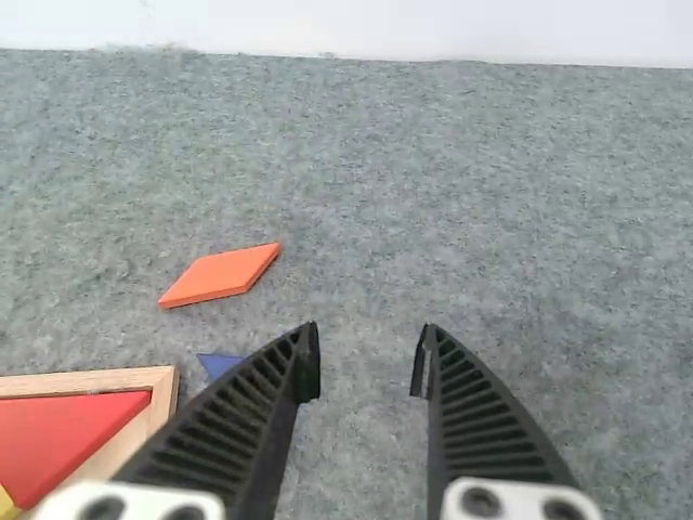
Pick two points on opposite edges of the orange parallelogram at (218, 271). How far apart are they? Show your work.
Physical size ≈ 2.7 cm
Edges: (215, 254), (223, 297)
Size in pixels = √((223 − 215)² + (297 − 254)²) = 44 px
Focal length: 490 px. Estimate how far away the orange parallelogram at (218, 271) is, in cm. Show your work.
Depth = focal length × physical size / size in pixels = 490 × 2.7 / 44 = 30.1 cm
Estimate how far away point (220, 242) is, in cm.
30.5
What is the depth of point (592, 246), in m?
0.297
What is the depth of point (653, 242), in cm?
29.7
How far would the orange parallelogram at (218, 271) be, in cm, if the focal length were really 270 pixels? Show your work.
Depth = focal length × physical size / size in pixels = 270 × 2.7 / 44 = 16.6 cm
